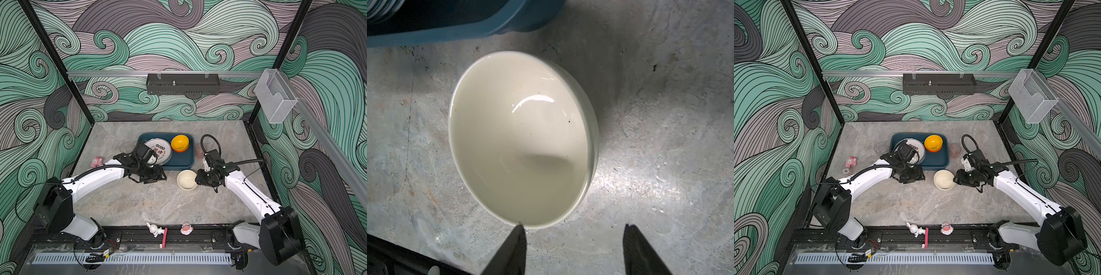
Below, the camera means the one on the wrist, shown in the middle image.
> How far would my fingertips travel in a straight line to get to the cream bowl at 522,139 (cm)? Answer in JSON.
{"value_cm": 13.0}
